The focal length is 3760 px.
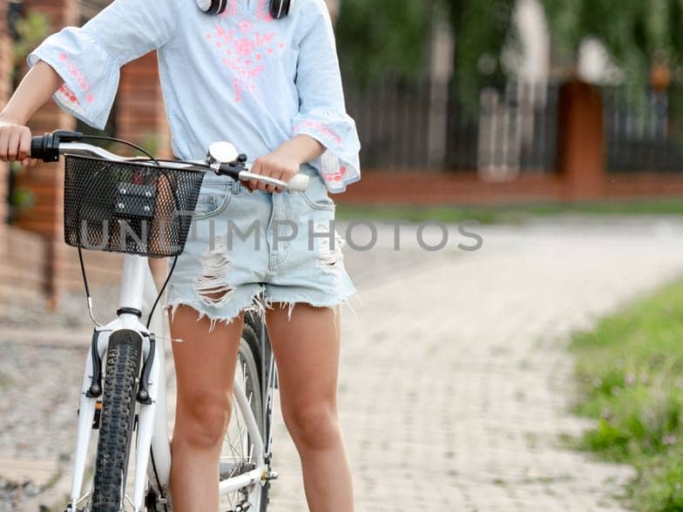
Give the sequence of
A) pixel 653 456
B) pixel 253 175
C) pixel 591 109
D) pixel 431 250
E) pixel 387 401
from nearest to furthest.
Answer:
pixel 253 175
pixel 653 456
pixel 387 401
pixel 431 250
pixel 591 109

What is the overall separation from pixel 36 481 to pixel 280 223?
15.7 feet

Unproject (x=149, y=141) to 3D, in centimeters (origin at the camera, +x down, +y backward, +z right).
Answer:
(-82, -2693, -138)

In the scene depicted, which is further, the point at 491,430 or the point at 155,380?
the point at 491,430

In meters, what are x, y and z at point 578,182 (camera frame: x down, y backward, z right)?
(-1.05, -53.71, 3.39)

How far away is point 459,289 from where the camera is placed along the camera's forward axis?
27849 millimetres

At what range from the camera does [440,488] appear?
526 inches

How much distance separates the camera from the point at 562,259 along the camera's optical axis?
32506mm

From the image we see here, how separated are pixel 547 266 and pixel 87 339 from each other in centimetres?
1085

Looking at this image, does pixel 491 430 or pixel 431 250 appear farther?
pixel 431 250

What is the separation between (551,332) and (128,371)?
15.6m

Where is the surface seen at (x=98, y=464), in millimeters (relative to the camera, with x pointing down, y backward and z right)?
(425, -7640, -496)

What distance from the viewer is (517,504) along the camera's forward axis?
505 inches

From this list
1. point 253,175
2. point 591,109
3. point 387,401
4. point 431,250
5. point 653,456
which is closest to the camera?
point 253,175

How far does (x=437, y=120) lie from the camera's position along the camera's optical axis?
53863mm

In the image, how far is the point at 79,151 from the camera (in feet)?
24.7

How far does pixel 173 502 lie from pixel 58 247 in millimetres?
16084

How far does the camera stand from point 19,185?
24.7 m

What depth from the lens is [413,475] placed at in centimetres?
1383

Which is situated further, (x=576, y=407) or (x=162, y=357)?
(x=576, y=407)

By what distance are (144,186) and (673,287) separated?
18.9 metres

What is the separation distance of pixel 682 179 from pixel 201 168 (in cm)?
4779

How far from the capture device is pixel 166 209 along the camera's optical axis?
7.67m
